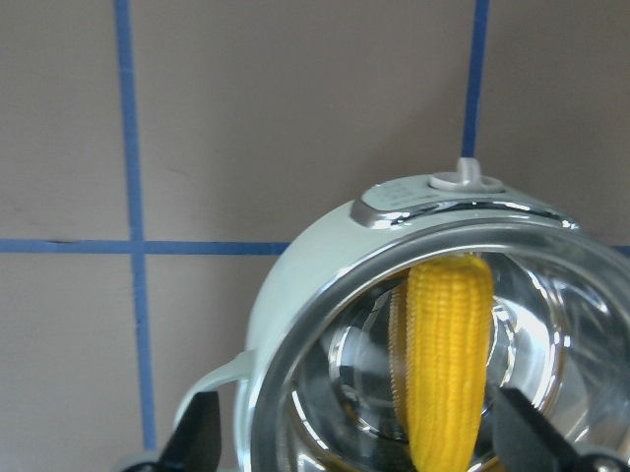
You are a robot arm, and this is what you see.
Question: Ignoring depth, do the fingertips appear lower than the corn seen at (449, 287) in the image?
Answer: yes

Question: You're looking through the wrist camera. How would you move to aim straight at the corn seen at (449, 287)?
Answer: right 57 millimeters; up 23 millimeters

